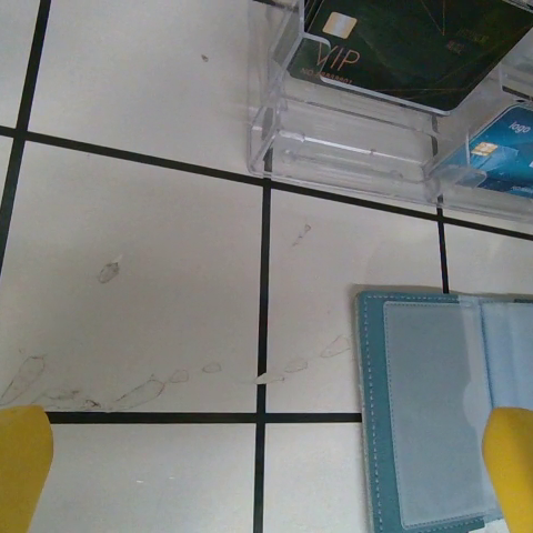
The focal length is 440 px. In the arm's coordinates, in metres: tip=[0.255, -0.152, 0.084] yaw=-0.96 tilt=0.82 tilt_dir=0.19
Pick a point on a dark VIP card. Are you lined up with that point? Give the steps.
Dark VIP card: pixel (406, 44)
Where the gripper would land if it went straight down: (182, 412)
Offset right in the image ≈ 0.069 m
Offset up in the image ≈ 0.139 m
Image right, in the arm's axes = (cos(yaw), sin(yaw)) = (cos(-0.96), sin(-0.96)) = (0.574, -0.819)
Image up, in the arm's axes = (-sin(yaw), cos(yaw)) = (0.819, 0.574)
Move = offset right × image right + offset up × image up = 0.069 × (0.574, -0.819) + 0.139 × (0.819, 0.574) = (0.153, 0.023) m
Goal = tip + move = (0.255, -0.152) + (0.153, 0.023) = (0.408, -0.129) m
Length of the move = √(0.153² + 0.023²) = 0.155 m
Lined up (within 0.02 m)? 0.155 ≥ 0.02, so no
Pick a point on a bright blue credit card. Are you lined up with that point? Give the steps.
Bright blue credit card: pixel (501, 156)
Where the gripper would land if it went straight down: (182, 412)
Offset right in the image ≈ 0.146 m
Offset up in the image ≈ 0.119 m
Image right, in the arm's axes = (cos(yaw), sin(yaw)) = (cos(-0.96), sin(-0.96)) = (0.574, -0.819)
Image up, in the arm's axes = (-sin(yaw), cos(yaw)) = (0.819, 0.574)
Move = offset right × image right + offset up × image up = 0.146 × (0.574, -0.819) + 0.119 × (0.819, 0.574) = (0.181, -0.051) m
Goal = tip + move = (0.255, -0.152) + (0.181, -0.051) = (0.436, -0.203) m
Length of the move = √(0.181² + (-0.051)²) = 0.188 m
Lined up (within 0.02 m)? 0.188 ≥ 0.02, so no
